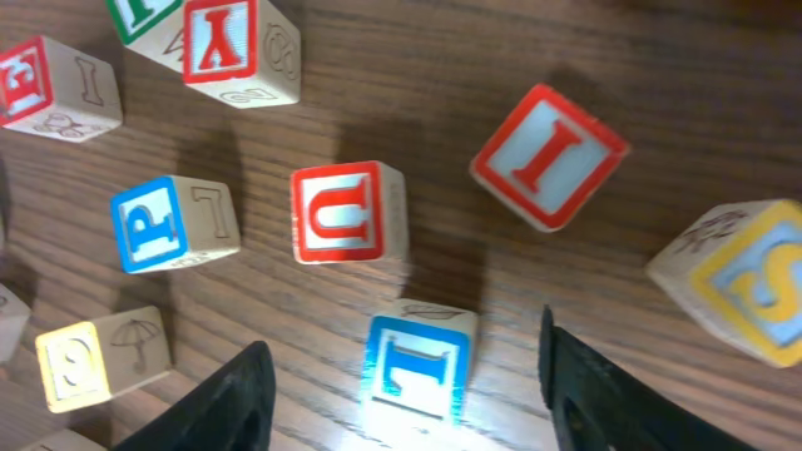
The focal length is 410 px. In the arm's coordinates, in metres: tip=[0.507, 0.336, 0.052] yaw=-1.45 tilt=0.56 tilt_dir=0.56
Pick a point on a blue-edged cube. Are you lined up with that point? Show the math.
Blue-edged cube: pixel (173, 218)
Going straight down, the gripper lands at: (418, 349)
Error right in the image ≈ -0.087 m
Error up in the image ≈ 0.040 m
Image right, in the arm's axes = (cos(yaw), sin(yaw)) = (cos(-1.45), sin(-1.45)) = (0.121, -0.993)
Image up, in the arm's axes = (-sin(yaw), cos(yaw)) = (0.993, 0.121)
Move = error right × image right + error up × image up = -0.087 × (0.121, -0.993) + 0.040 × (0.993, 0.121) = (0.029, 0.091) m
New position = tip + move = (0.507, 0.336) + (0.029, 0.091) = (0.536, 0.427) m
Length of the move = √(0.029² + 0.091²) = 0.096 m
Lined up (within 0.02 m)? 0.096 ≥ 0.02, so no
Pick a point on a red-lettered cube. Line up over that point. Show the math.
Red-lettered cube: pixel (348, 196)
Going straight down, the gripper lands at: (418, 349)
Error right in the image ≈ -0.022 m
Error up in the image ≈ 0.045 m
Image right, in the arm's axes = (cos(yaw), sin(yaw)) = (cos(-1.45), sin(-1.45)) = (0.121, -0.993)
Image up, in the arm's axes = (-sin(yaw), cos(yaw)) = (0.993, 0.121)
Move = error right × image right + error up × image up = -0.022 × (0.121, -0.993) + 0.045 × (0.993, 0.121) = (0.042, 0.027) m
New position = tip + move = (0.507, 0.336) + (0.042, 0.027) = (0.549, 0.363) m
Length of the move = √(0.042² + 0.027²) = 0.050 m
Lined up to begin with (within 0.02 m)? 0.050 ≥ 0.02, so no
